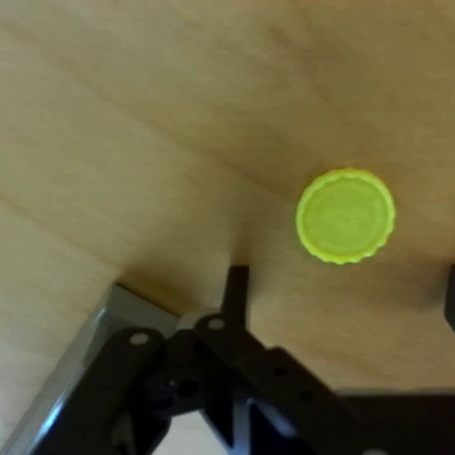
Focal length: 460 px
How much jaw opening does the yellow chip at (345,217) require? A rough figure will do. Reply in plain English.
Best guess: 3cm.
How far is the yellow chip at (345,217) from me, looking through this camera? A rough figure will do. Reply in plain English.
Around 15cm.
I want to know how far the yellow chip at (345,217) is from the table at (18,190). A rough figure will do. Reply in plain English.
Best guess: 11cm.
